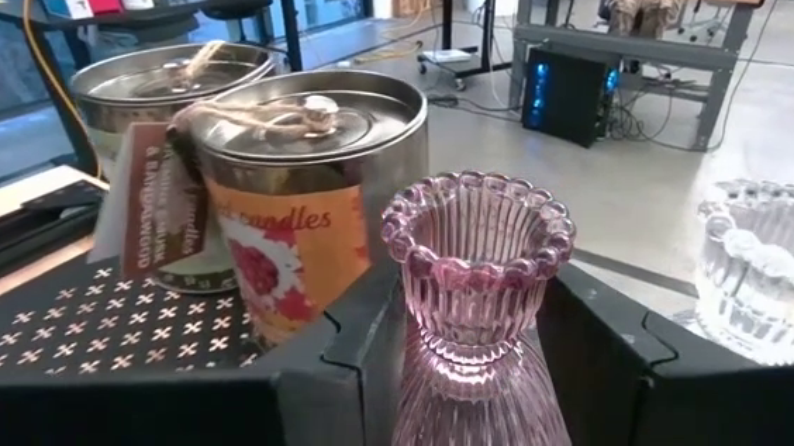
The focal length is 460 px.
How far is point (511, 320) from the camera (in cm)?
9.0
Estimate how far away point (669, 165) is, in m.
2.332
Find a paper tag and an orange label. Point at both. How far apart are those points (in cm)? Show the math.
Paper tag: at (151, 227), depth ≈ 14.4 cm
Orange label: at (294, 235), depth ≈ 13.1 cm
Offset in the image plane ≈ 5.0 cm
Depth offset = 14.4 - 13.1 = 1.3 cm
Distance = √(offset in the image plane² + depth offset²) = √(5.0² + 1.3²) = 5.2 cm
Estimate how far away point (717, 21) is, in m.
2.346
